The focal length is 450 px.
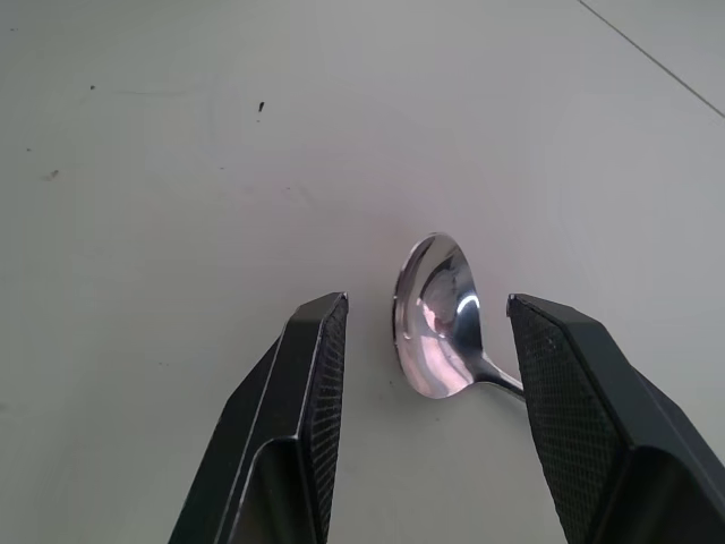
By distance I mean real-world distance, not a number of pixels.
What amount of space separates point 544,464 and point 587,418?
2.1cm

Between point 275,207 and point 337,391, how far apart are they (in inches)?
2.74

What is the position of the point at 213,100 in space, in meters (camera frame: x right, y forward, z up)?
(-0.046, 0.142, 0.055)

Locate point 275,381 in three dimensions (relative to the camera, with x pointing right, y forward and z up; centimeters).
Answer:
(-1.2, 6.7, -1.6)

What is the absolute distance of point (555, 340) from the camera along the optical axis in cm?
7.5

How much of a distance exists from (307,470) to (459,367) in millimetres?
70

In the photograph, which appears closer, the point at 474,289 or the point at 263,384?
the point at 263,384

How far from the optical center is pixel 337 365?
0.276 feet

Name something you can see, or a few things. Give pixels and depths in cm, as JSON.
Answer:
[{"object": "metal spoon", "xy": [436, 328], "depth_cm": 12.3}]

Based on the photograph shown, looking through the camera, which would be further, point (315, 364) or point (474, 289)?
point (474, 289)

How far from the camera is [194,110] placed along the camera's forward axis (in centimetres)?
13.8

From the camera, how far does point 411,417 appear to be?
108mm

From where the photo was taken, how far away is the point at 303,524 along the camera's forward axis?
0.214 ft

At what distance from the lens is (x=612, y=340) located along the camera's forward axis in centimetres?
7.1

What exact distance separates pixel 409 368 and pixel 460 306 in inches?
1.08

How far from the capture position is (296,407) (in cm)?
6.2

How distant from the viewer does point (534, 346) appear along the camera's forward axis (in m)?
0.086
